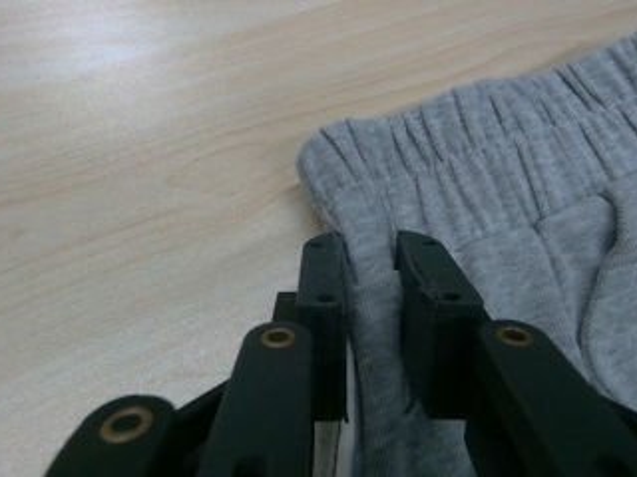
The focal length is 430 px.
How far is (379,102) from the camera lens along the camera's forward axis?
5.68 inches

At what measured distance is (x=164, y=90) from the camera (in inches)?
5.49

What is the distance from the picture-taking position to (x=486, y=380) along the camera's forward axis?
6.4 cm

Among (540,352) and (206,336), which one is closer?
(540,352)

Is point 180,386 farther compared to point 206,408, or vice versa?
point 180,386

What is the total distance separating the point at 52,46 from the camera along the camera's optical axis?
0.14 meters

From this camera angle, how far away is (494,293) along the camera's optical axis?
0.10 m

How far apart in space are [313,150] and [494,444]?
3.16 inches

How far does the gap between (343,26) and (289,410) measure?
143 mm

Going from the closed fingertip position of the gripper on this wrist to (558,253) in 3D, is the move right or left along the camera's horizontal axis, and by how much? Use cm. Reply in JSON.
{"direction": "right", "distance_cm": 4.3}

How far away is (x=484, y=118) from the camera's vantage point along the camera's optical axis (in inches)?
5.01

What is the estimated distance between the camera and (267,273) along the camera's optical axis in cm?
11.8

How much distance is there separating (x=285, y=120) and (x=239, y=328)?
67 millimetres

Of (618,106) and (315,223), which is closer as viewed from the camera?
(315,223)

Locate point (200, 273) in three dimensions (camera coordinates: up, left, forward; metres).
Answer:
(-0.009, 0.031, 0.116)

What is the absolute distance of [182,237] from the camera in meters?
0.12

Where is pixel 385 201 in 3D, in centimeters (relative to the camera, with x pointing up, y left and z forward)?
(0.9, -1.7, 10.9)

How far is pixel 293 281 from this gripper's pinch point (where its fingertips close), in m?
0.02

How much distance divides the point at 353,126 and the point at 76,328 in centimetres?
8.7

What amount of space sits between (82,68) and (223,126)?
0.165 ft

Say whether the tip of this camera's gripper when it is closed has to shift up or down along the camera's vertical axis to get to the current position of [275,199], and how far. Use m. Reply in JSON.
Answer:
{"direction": "up", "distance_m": 0.019}

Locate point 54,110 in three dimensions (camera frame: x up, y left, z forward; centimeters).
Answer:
(3.9, 8.0, 13.3)

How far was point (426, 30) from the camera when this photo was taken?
16.0 cm

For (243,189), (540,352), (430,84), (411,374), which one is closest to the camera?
(540,352)

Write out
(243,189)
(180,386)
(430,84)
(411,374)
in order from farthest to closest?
1. (430,84)
2. (243,189)
3. (180,386)
4. (411,374)

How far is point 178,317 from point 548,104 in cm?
12.6

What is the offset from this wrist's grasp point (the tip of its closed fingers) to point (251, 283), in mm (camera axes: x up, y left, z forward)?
(-4, 32, 3)
